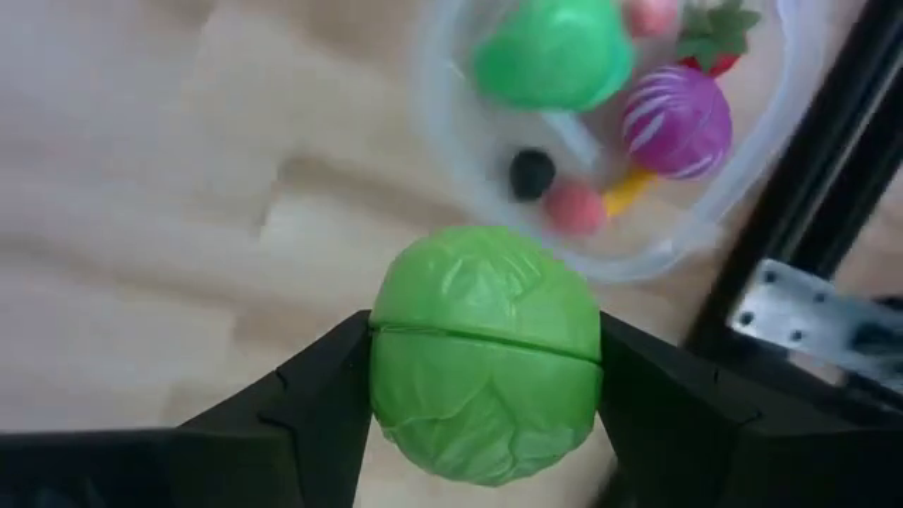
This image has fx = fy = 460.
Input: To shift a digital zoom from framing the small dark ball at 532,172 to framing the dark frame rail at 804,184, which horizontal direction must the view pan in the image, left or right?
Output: Right
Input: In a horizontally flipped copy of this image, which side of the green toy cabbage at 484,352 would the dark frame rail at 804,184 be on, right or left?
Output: Left
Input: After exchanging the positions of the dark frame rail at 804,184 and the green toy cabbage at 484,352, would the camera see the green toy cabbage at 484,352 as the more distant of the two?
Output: Yes
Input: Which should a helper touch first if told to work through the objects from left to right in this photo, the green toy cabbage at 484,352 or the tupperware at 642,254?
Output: The green toy cabbage
